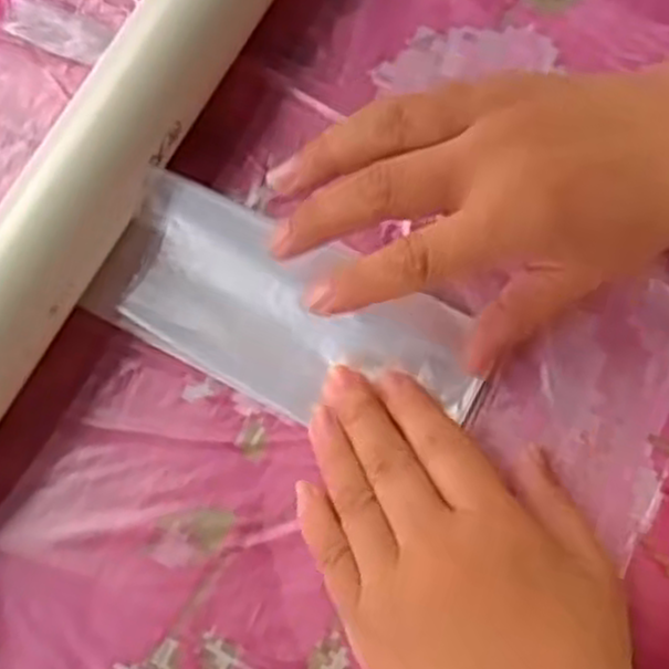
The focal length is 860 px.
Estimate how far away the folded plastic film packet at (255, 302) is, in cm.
31.5
